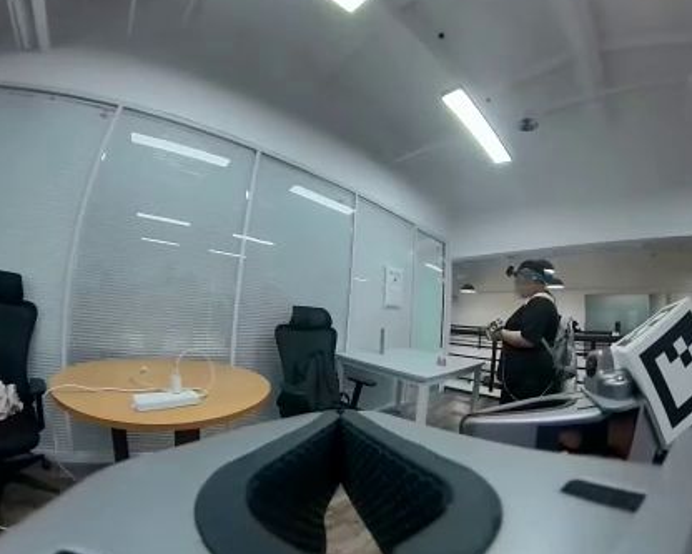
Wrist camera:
- camera distance: the table @ <160, 378> less than the surface at <403, 237>?
- yes
- camera distance: the surface at <170, 255> less than the surface at <315, 213>?
- yes
- camera distance: the surface at <421, 348> less than the surface at <118, 233>?
- no
- camera distance: the surface at <469, 175> less than the surface at <341, 300>?
- no
- How far is the table @ <160, 378> to the surface at <118, 233>? Measure in metres. Answer in a sentence.
- A string stretched from the table @ <160, 378> to the surface at <118, 233> would measure 1.0 meters.
- What distance separates the surface at <315, 213> from the surface at <469, 175>? Measure in metres. Answer in a sentence.
- The segment joining the surface at <315, 213> and the surface at <469, 175> has a length of 2.9 meters.
